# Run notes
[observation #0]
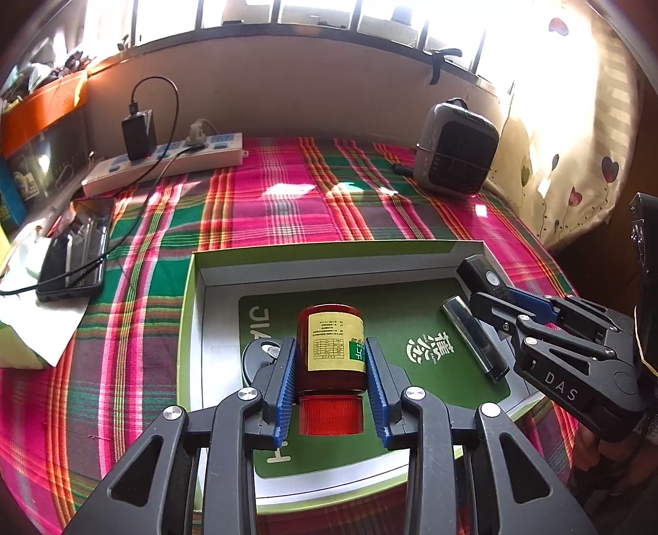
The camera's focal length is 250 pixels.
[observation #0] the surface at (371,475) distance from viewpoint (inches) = 4
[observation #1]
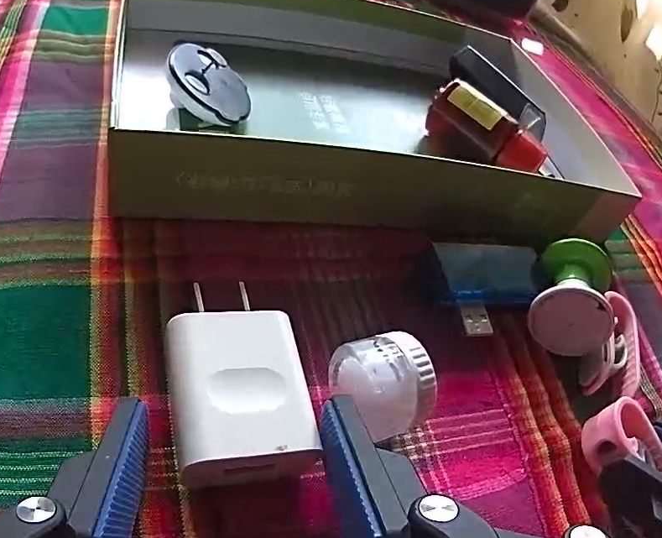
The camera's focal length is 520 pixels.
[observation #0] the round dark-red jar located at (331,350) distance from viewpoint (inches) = 4
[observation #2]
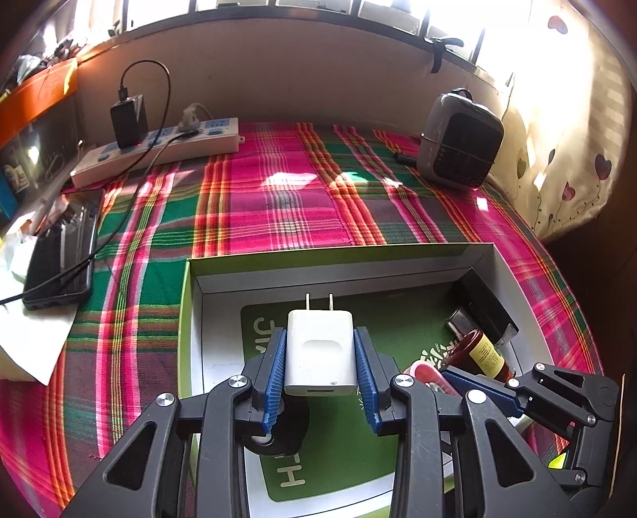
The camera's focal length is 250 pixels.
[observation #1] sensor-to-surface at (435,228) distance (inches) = 8
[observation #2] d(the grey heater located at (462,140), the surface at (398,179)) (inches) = 4
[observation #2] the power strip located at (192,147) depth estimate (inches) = 9
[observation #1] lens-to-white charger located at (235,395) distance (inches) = 4
